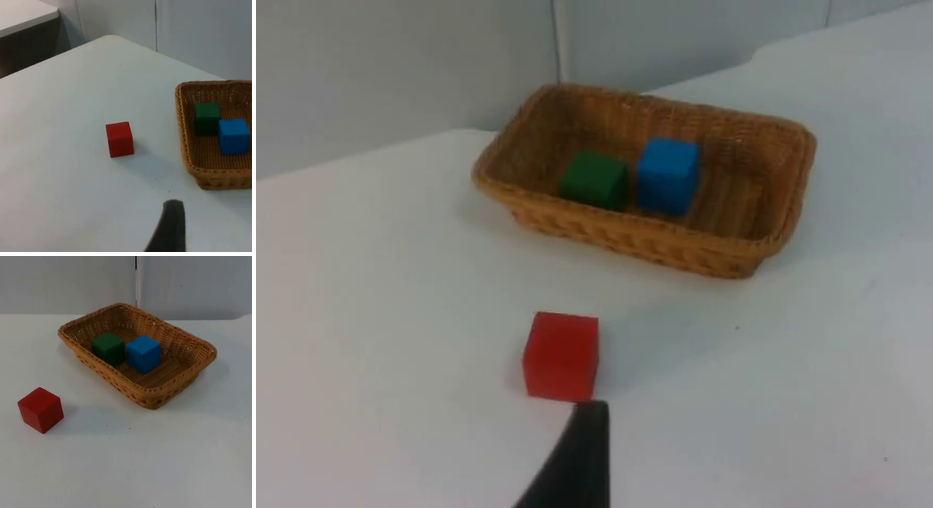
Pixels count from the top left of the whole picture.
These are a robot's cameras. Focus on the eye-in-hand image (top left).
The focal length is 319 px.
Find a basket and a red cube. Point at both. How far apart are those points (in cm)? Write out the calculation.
Basket: pixel (238, 176), depth ~ 51.8 cm
Red cube: pixel (119, 139), depth ~ 61.7 cm
Offset across the image ~ 21.2 cm
Depth offset = 61.7 - 51.8 = 9.9 cm
Distance = sqrt(offset across the image**2 + depth offset**2) = sqrt(21.2**2 + 9.9**2) = 23.4 cm
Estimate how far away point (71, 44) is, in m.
1.336
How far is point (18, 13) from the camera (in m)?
1.249
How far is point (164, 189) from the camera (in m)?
0.582
